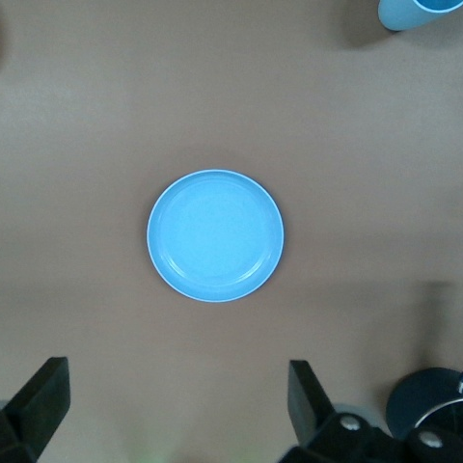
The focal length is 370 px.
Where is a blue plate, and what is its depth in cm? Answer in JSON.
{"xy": [216, 227], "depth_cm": 55.9}
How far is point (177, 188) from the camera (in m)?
0.54
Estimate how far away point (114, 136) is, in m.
0.54
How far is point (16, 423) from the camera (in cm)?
11.2
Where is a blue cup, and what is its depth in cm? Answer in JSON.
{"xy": [400, 14], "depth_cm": 44.4}
